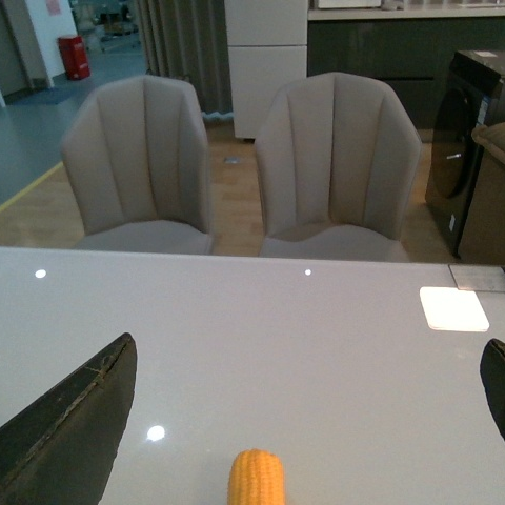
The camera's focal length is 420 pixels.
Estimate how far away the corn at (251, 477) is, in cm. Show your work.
Real span ≈ 4.7 cm
Edge pixels: (229, 477), (283, 477)
Apparent span = 283 - 229 = 54 px
Depth = focal length × real span / apparent span = 420 × 4.7 / 54 = 36.6 cm
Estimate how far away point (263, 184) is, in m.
1.161
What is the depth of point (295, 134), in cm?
112.7
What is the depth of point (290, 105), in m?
1.104
